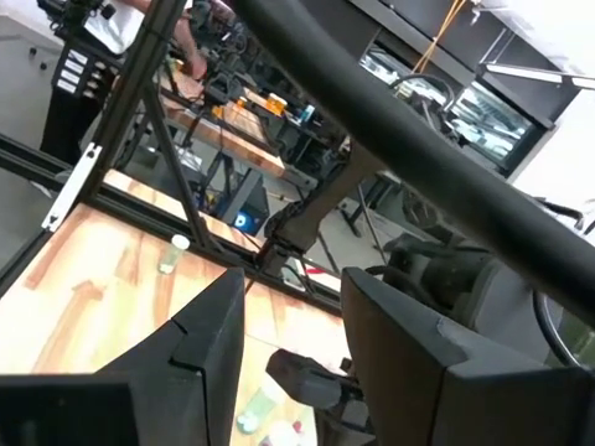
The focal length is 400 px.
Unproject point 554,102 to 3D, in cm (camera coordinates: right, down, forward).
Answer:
(327.7, -154.8, 539.9)

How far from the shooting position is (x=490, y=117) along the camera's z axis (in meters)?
5.342

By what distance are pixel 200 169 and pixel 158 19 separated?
2.242 m

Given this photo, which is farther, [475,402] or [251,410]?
[251,410]

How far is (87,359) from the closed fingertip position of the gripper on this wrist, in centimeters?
39.4

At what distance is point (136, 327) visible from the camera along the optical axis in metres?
0.489

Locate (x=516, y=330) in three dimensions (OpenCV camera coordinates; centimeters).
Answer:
(12.4, 6.1, 24.0)

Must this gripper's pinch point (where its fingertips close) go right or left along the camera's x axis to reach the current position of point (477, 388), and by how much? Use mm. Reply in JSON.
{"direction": "right", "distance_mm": 23}

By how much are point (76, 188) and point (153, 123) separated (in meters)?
0.154

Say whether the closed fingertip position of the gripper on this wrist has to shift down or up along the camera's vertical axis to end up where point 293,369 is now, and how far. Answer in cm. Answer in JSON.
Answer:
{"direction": "down", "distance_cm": 8.1}

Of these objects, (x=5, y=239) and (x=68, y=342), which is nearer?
(x=68, y=342)

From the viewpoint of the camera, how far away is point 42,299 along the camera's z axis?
1.443 ft

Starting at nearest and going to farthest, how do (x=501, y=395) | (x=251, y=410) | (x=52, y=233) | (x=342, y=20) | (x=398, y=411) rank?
(x=501, y=395), (x=398, y=411), (x=251, y=410), (x=52, y=233), (x=342, y=20)

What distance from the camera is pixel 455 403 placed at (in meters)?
0.063

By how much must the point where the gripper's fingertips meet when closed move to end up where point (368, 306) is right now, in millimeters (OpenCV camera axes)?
(14, 1, -18)

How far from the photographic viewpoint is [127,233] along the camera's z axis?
651mm

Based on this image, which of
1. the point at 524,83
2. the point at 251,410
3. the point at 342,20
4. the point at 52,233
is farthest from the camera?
the point at 524,83

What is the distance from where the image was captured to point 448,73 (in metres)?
5.065

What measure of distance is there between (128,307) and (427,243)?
38.4 cm

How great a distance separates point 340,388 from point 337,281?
2.209ft

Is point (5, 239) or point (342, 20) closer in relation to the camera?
point (5, 239)

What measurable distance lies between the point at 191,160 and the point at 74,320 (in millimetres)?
2439

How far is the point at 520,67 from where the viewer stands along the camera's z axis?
16.390 ft

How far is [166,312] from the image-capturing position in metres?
0.546

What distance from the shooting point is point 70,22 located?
1.433 meters

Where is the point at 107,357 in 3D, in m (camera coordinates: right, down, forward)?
(-0.209, 0.148, 0.426)

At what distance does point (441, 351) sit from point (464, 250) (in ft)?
0.750
